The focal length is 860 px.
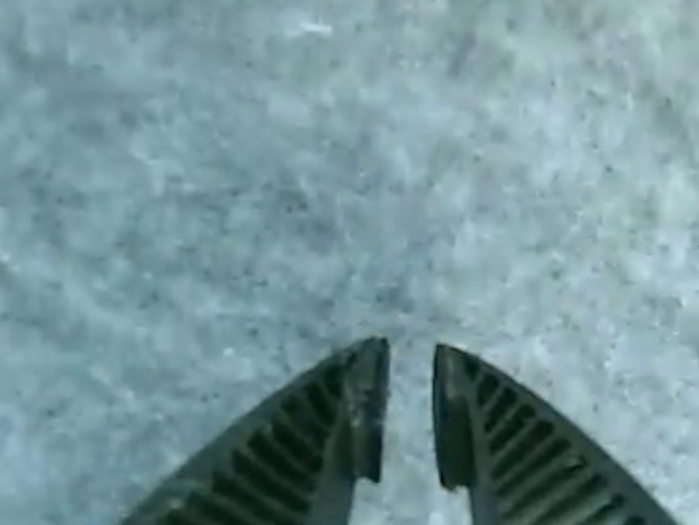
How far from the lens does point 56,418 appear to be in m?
0.130

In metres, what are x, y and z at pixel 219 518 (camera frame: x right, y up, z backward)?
(-0.013, -0.025, -0.090)

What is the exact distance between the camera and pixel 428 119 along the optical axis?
13.1cm

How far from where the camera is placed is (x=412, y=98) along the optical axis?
131 mm

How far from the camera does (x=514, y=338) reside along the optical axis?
0.130m

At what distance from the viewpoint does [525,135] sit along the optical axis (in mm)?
131

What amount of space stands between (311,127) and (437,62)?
2.2 centimetres

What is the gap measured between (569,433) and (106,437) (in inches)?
2.61

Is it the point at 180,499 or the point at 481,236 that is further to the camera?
the point at 481,236

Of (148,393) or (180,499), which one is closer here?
(180,499)

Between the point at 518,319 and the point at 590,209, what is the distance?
21 mm

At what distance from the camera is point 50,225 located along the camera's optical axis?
0.130 metres

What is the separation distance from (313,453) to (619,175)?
65 millimetres

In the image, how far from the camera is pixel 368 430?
4.23 inches

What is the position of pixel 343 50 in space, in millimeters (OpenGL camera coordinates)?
(-1, 32, -131)

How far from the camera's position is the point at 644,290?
13.1 cm

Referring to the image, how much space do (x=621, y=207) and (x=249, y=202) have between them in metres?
0.057

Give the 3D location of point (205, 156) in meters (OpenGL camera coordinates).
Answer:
(-0.021, 0.016, -0.131)

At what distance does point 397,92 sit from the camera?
0.131 metres
